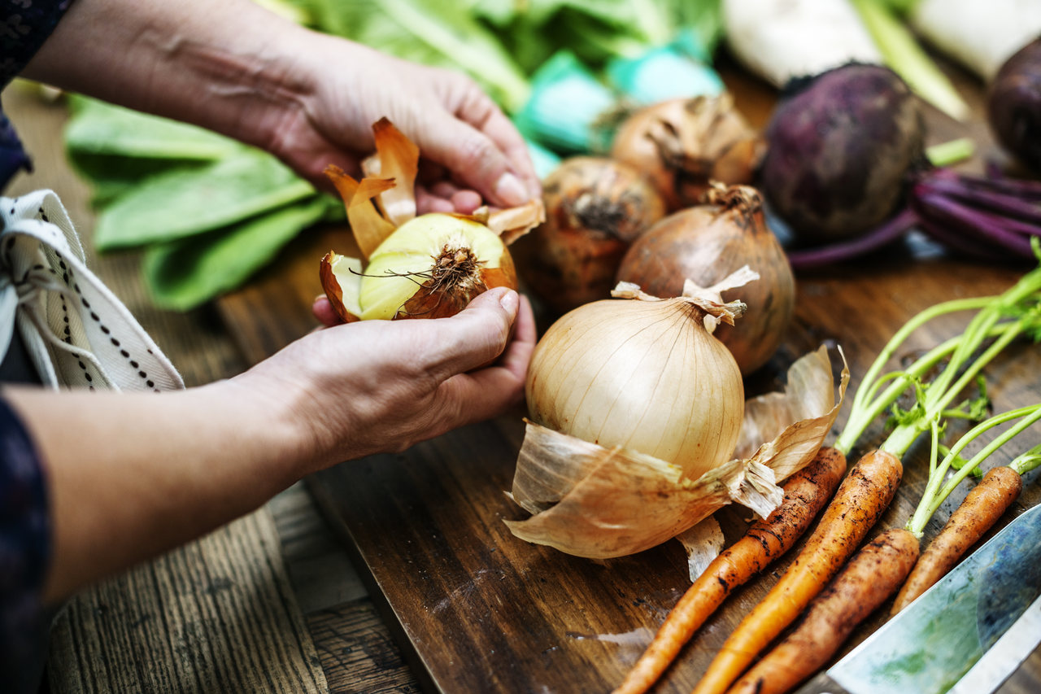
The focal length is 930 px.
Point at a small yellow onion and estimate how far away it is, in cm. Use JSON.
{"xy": [415, 244], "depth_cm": 35.9}
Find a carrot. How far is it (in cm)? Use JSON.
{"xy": [962, 530], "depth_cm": 33.0}
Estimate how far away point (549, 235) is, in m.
0.423
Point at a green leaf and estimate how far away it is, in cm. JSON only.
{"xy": [198, 201], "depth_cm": 53.3}
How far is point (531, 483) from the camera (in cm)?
32.7
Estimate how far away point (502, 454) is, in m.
0.395
